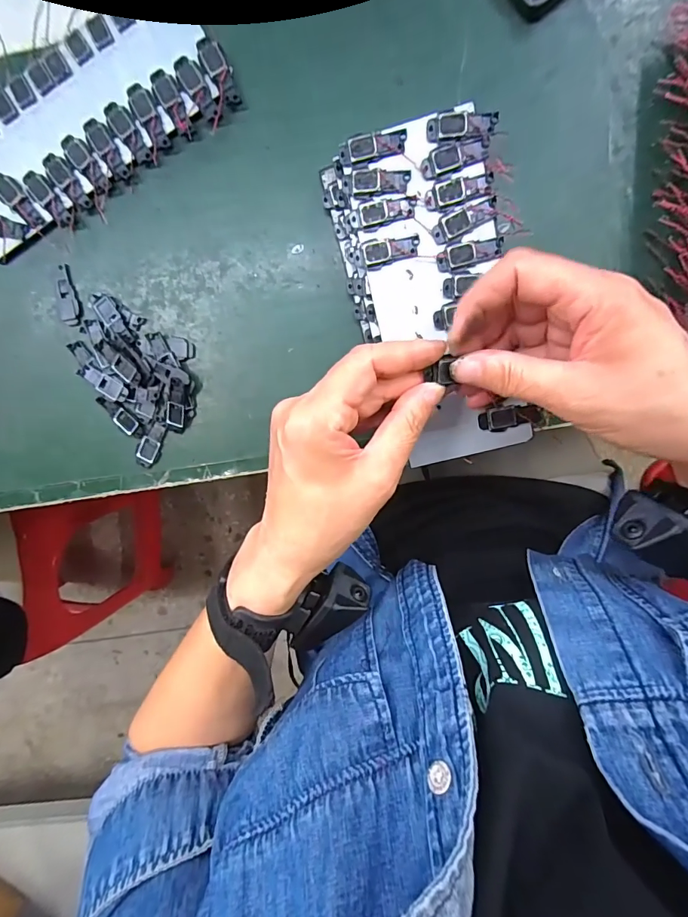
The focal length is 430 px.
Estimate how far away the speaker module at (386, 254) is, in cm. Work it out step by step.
Endpoints: (354, 256), (418, 247)
Physical size ≈ 4.0 cm
Size in pixels = √((418 − 354)² + (256 − 247)²) = 65 px
Distance = focal length × physical size ÷ size in pixels = 430 × 4.0 ÷ 65 = 26.5 cm
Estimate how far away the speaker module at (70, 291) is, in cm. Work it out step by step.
Endpoints: (61, 265), (74, 327)
Physical size ≈ 4.5 cm
Size in pixels = √((74 − 61)² + (327 − 265)²) = 63 px
Distance = focal length × physical size ÷ size in pixels = 430 × 4.5 ÷ 63 = 30.7 cm
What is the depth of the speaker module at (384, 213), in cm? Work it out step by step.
Endpoints: (346, 221), (413, 203)
Physical size ≈ 4.2 cm
Size in pixels = √((413 − 346)² + (221 − 203)²) = 69 px
Distance = focal length × physical size ÷ size in pixels = 430 × 4.2 ÷ 69 = 26.2 cm
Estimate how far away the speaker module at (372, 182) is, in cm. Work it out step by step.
Endpoints: (342, 183), (410, 178)
Physical size ≈ 4.1 cm
Size in pixels = √((410 − 342)² + (183 − 178)²) = 68 px
Distance = focal length × physical size ÷ size in pixels = 430 × 4.1 ÷ 68 = 25.9 cm
